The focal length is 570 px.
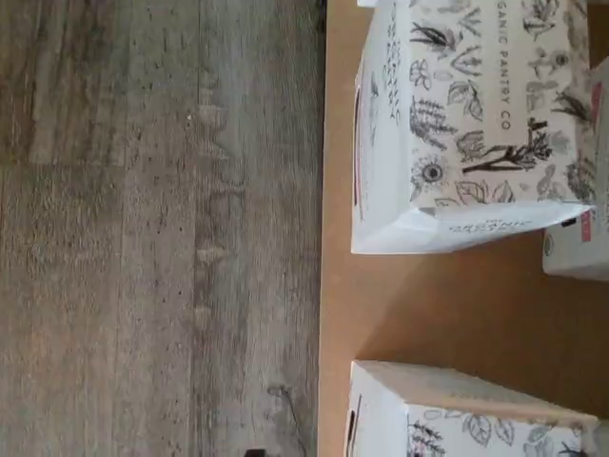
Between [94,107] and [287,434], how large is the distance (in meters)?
0.290

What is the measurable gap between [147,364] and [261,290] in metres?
0.099

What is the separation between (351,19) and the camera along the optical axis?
39.3cm

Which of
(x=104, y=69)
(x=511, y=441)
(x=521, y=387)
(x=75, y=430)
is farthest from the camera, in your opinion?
(x=104, y=69)

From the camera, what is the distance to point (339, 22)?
1.291 feet

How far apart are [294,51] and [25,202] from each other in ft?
0.778

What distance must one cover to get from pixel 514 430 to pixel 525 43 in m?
0.129

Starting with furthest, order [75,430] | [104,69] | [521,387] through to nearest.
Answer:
[104,69]
[75,430]
[521,387]

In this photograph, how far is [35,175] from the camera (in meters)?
0.437

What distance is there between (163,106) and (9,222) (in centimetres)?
14.4

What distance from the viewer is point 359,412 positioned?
299mm

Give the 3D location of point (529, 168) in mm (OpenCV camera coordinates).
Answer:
(72, -24, 191)

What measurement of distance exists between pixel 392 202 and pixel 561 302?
20.5cm

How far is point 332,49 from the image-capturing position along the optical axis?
1.286 feet

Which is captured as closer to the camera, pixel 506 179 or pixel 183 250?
pixel 506 179

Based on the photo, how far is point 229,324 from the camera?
43.5 cm

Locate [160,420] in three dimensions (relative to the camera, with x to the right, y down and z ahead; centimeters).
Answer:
(-11.2, 13.3, 42.4)

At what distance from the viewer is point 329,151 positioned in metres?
0.385

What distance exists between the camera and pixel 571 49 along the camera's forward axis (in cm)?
19.9

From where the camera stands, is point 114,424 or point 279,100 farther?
point 279,100

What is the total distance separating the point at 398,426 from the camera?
0.198m

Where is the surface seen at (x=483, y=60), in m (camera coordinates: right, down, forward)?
(0.059, -0.061, 0.198)

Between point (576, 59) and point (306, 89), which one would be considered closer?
point (576, 59)
